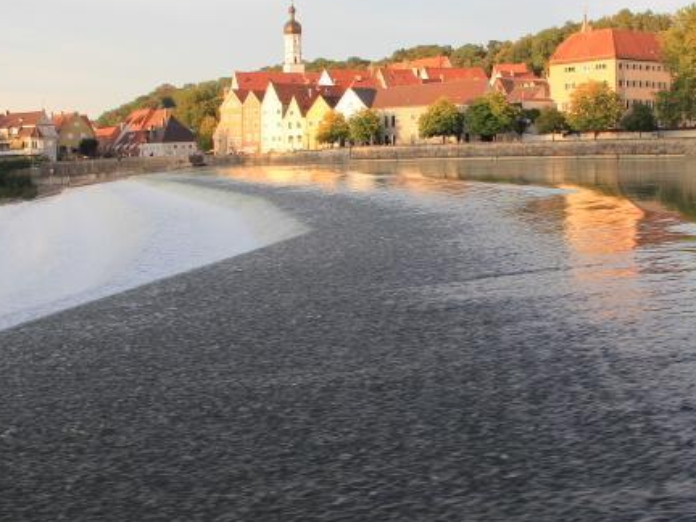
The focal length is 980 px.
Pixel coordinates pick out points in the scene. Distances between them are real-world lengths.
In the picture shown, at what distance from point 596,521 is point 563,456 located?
1.22 meters

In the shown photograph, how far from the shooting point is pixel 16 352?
12.5m

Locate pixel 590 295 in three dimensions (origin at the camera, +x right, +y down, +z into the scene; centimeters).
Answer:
(357, 51, 1422)

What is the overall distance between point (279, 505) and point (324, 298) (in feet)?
29.5

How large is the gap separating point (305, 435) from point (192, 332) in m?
5.41

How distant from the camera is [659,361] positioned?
9.90 meters

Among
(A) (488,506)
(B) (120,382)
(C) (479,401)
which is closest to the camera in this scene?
(A) (488,506)

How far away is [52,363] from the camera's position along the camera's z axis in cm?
1165

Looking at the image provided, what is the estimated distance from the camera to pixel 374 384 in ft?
31.8

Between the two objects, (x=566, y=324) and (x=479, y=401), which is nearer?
(x=479, y=401)

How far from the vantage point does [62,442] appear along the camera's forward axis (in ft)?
27.1

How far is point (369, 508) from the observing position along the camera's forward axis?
6.35m

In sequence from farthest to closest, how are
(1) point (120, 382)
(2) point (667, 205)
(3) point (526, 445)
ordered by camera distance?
(2) point (667, 205) → (1) point (120, 382) → (3) point (526, 445)

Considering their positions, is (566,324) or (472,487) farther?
(566,324)

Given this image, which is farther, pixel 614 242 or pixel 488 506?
pixel 614 242

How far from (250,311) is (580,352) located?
18.5 feet

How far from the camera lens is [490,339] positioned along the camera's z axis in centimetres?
1160

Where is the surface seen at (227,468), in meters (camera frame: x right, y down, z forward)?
(-0.90, 1.55, 7.36)

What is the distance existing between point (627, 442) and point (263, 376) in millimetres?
4233

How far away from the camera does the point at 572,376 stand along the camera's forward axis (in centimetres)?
955

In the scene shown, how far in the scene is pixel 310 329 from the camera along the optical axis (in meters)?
12.8

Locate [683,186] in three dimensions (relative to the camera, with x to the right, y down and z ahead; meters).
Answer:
(14.50, -3.23, 41.59)

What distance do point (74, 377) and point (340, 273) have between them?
329 inches
